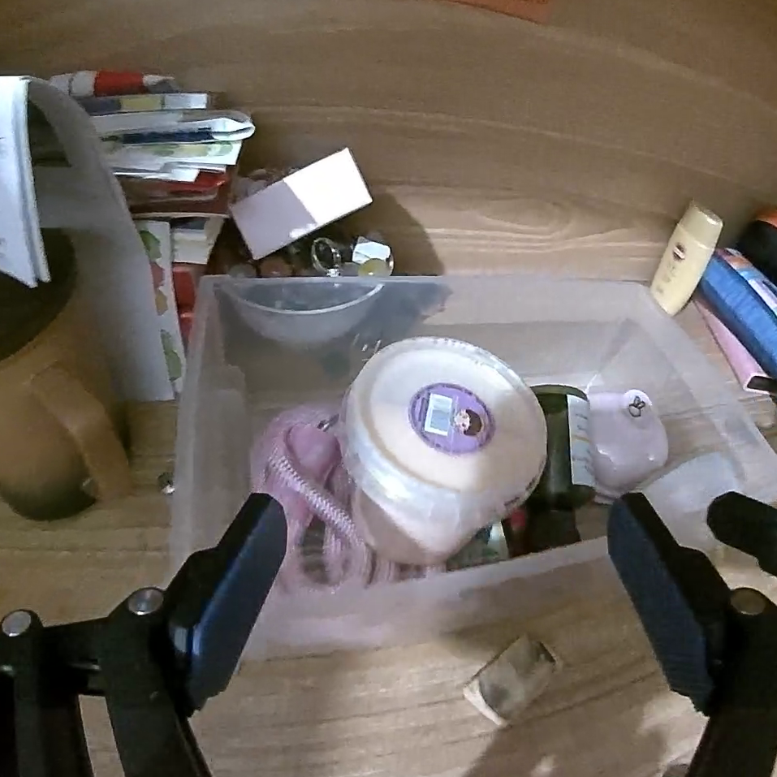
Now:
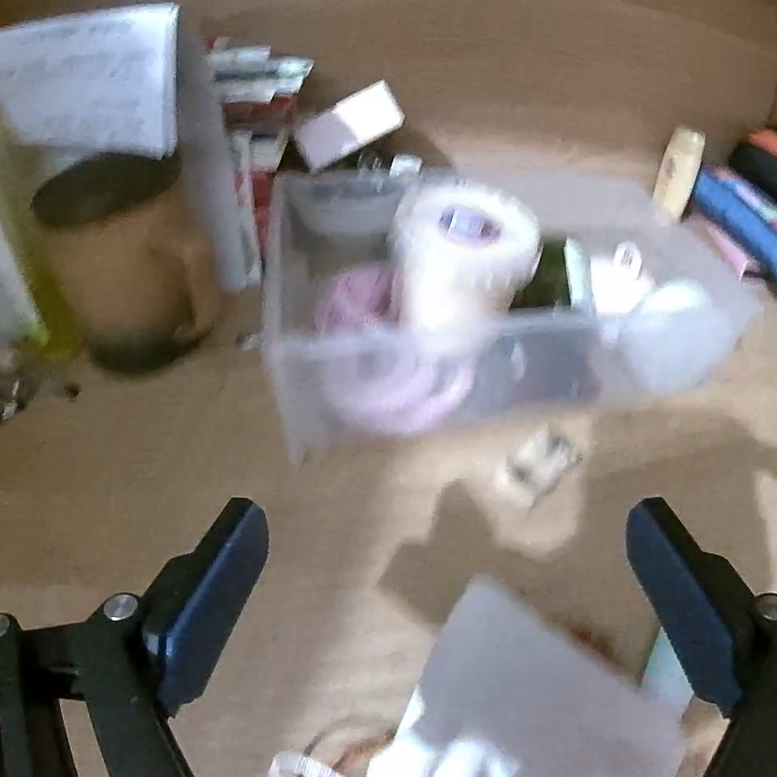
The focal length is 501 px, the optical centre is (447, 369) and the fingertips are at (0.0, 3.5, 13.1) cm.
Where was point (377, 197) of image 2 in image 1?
[333, 301]
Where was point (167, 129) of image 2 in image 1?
[34, 252]
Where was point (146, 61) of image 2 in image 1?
out of view
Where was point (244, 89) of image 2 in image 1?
[163, 159]
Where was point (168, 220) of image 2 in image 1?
[55, 365]
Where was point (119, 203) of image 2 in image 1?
out of view
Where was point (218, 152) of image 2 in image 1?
[127, 246]
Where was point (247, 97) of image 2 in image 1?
[164, 172]
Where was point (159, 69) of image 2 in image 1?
[11, 169]
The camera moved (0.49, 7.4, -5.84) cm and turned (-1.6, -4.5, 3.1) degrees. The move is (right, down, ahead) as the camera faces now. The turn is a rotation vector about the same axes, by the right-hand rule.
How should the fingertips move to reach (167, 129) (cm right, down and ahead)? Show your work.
Same point in image 1: (34, 252)
Lens distortion: too large to triangulate
Estimated depth ≈ 17.8 cm
Right of the camera ≈ -12.5 cm
Down from the camera ≈ -10.6 cm
Offset = (right, down, depth) - fingertips = (-12.5, -10.6, 17.8) - (0.0, 3.5, 13.1) = (-12.5, -14.1, 4.7) cm
Would the fingertips close on that exact spot? no
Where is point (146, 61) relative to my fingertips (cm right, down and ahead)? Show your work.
Same point in image 1: out of view, so can't triangulate
Estimated depth ≈ 15.1 cm
Right of the camera ≈ -12.6 cm
Down from the camera ≈ -12.9 cm
Offset = (right, down, depth) - fingertips = (-12.6, -12.9, 15.1) - (0.0, 3.5, 13.1) = (-12.6, -16.4, 2.0) cm
Would the fingertips close on that exact spot? no
